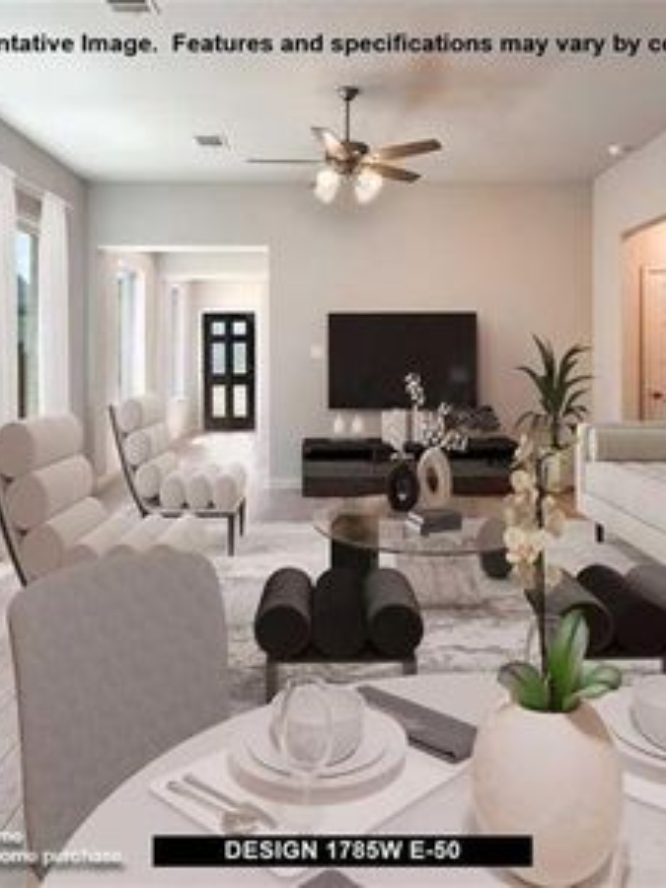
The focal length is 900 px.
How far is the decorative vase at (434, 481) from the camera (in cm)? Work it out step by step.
Edge pixels: (433, 446), (436, 508)
Actual size ≈ 29.6 cm
Apparent size = sqrt((436 - 433)^2 + (508 - 446)^2) = 62 px
Depth = focal length * actual size / apparent size = 900 * 29.6 / 62 = 429.7 cm
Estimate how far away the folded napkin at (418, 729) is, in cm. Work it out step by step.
Edge pixels: (359, 691), (474, 742)
Actual size ≈ 16.6 cm
Apparent size = sqrt((474 - 359)^2 + (742 - 691)^2) = 126 px
Depth = focal length * actual size / apparent size = 900 * 16.6 / 126 = 118.6 cm
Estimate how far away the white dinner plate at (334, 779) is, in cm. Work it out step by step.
Edge pixels: (226, 760), (409, 749)
Actual size ≈ 21.5 cm
Apparent size = sqrt((409 - 226)^2 + (760 - 749)^2) = 183 px
Depth = focal length * actual size / apparent size = 900 * 21.5 / 183 = 105.7 cm
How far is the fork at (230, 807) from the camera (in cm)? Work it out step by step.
Edge pixels: (182, 782), (276, 824)
Actual size ≈ 11.2 cm
Apparent size = sqrt((276 - 182)^2 + (824 - 782)^2) = 103 px
Depth = focal length * actual size / apparent size = 900 * 11.2 / 103 = 97.9 cm
